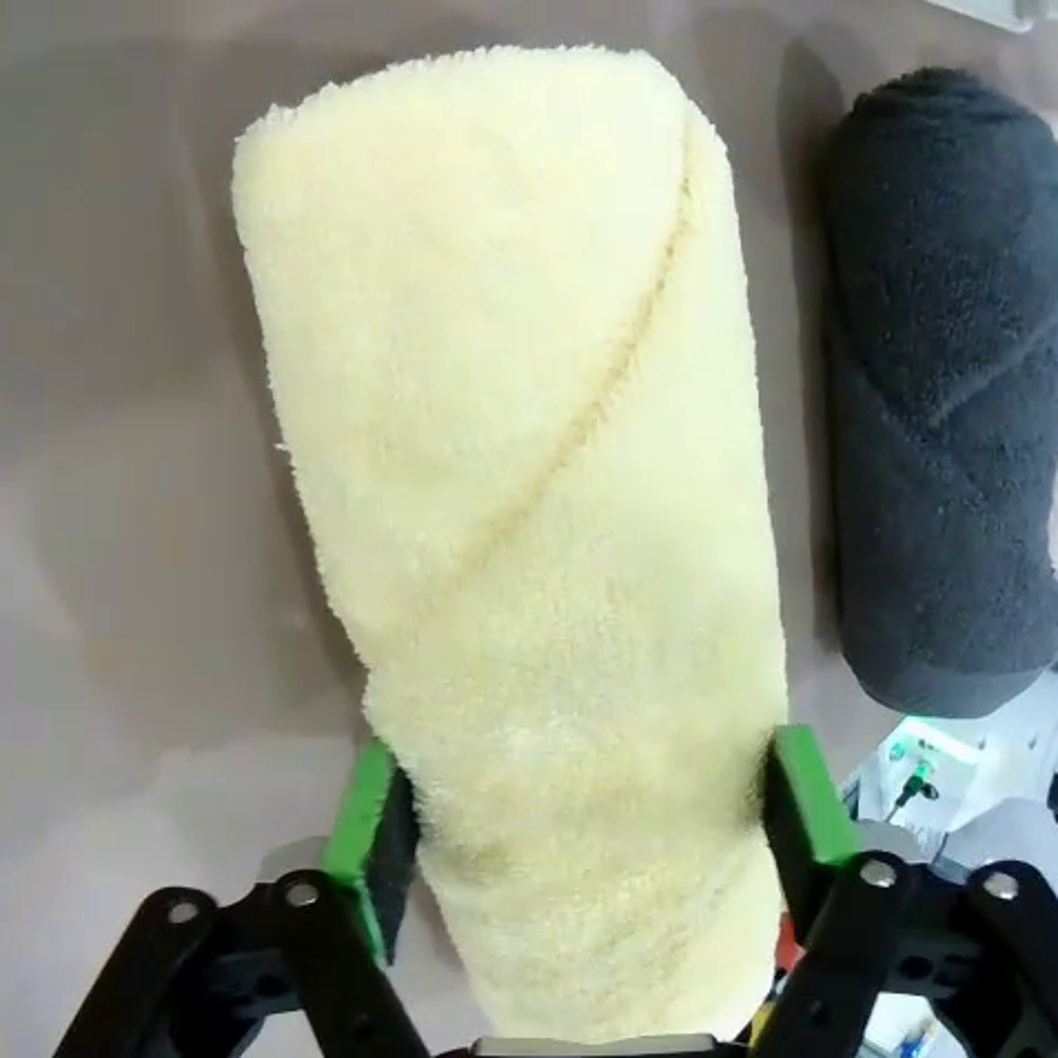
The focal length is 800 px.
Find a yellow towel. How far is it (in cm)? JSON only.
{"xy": [489, 238], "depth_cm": 9.7}
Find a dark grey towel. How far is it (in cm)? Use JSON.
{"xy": [959, 249], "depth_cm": 18.7}
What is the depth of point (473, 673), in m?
0.12
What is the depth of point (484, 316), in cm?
10.0
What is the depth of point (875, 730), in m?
0.33
